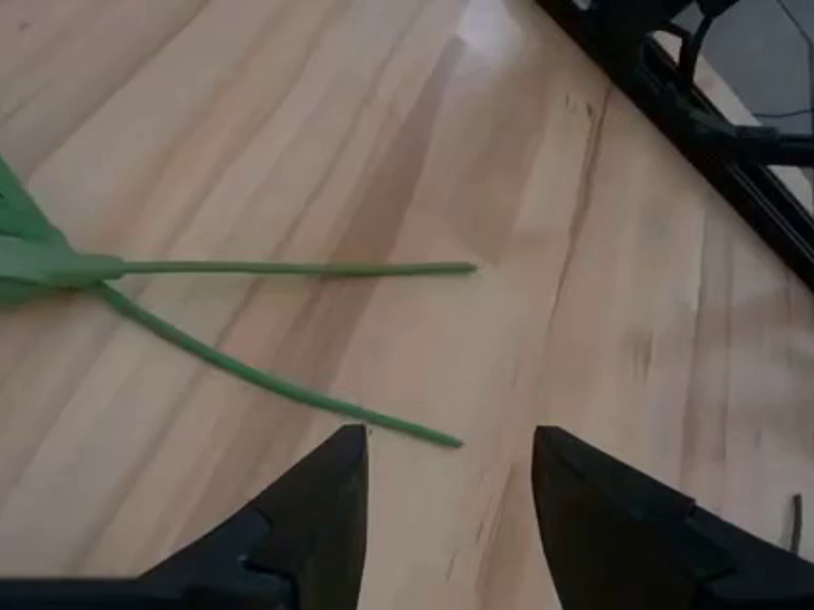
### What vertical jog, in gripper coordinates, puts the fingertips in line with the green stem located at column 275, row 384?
1.9 inches down.

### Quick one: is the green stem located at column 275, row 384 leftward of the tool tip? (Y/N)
Y.

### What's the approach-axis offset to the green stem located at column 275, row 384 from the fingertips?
About 5.8 inches.

